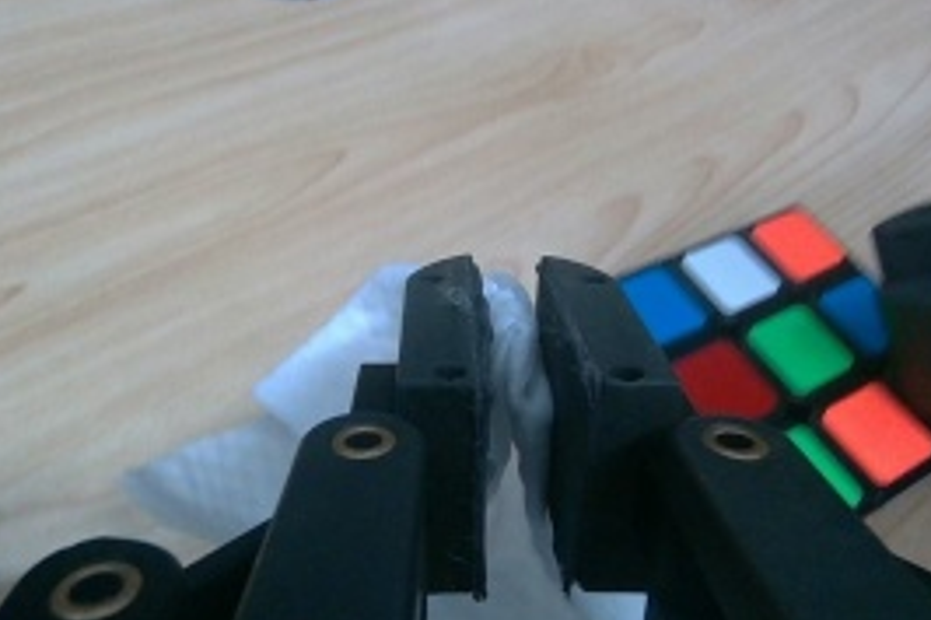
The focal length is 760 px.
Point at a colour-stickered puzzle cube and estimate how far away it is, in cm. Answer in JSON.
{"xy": [761, 310], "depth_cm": 13.9}
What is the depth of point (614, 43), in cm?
28.5
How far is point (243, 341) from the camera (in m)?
0.191
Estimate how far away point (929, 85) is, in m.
0.289
